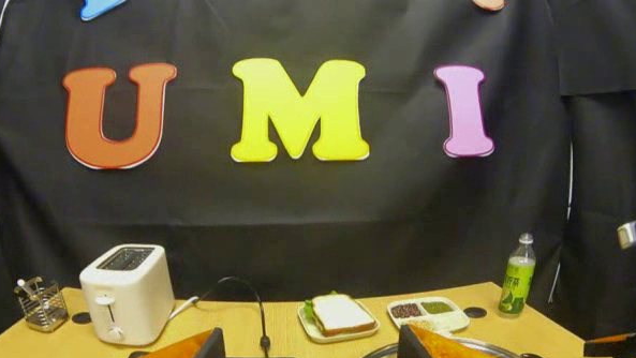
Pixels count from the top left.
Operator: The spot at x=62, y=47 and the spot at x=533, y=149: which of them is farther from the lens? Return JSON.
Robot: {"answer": "spot at x=533, y=149"}
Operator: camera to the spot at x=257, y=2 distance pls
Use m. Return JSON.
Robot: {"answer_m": 0.794}
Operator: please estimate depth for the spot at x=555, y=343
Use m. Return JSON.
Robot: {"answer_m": 0.446}
